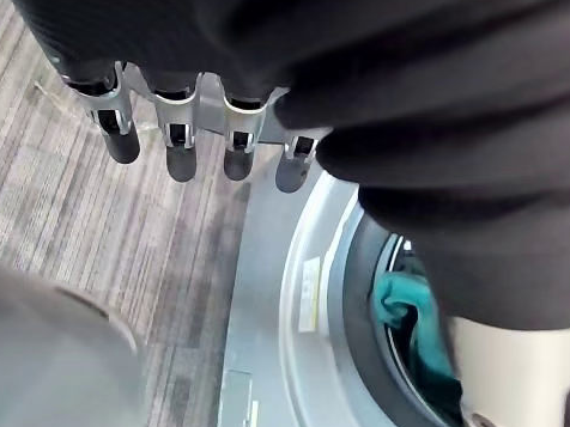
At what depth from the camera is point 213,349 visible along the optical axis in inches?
25.65

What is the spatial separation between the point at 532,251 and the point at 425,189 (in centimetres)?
2.2

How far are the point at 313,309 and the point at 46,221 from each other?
47.5 centimetres

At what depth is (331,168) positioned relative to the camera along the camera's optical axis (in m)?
0.079

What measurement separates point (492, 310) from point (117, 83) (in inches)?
5.28

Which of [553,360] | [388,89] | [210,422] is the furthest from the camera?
[210,422]

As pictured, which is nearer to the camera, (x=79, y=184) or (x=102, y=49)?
(x=102, y=49)

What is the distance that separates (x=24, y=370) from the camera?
0.144m

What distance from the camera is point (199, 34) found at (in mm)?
74

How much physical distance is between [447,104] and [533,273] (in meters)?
0.038

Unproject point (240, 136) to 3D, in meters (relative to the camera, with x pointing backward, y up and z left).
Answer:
(-0.175, 0.037, 0.022)

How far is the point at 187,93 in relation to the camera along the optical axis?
0.497 ft

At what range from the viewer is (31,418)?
139mm

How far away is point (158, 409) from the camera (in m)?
0.566

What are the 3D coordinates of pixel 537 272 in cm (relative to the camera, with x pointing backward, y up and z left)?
(-7.1, -1.1, -4.7)

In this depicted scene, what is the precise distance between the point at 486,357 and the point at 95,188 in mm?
664

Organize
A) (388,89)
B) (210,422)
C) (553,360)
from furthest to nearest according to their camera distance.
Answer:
(210,422) → (553,360) → (388,89)

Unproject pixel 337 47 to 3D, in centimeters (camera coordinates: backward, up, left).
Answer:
(-5.8, 2.6, -0.8)

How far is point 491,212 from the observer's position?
0.219 ft

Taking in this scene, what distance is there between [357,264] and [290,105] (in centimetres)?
38.9

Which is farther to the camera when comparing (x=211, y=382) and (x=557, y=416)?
(x=211, y=382)

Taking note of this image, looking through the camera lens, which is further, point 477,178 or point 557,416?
point 557,416

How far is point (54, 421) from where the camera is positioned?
15.2cm
